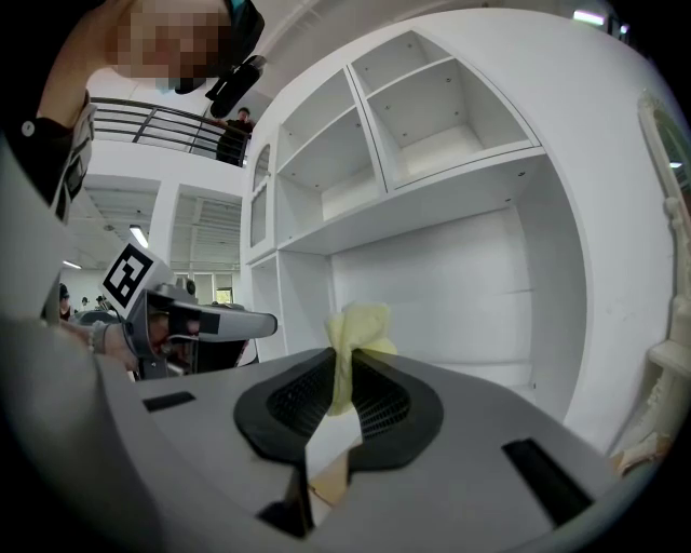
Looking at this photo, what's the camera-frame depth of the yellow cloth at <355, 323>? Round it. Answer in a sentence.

The yellow cloth at <355, 323> is at a depth of 4 inches.

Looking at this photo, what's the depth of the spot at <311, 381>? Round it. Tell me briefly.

The spot at <311, 381> is at a depth of 3 inches.

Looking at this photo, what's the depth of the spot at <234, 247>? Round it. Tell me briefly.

The spot at <234, 247> is at a depth of 142 inches.

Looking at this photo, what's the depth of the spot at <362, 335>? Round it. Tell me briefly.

The spot at <362, 335> is at a depth of 4 inches.

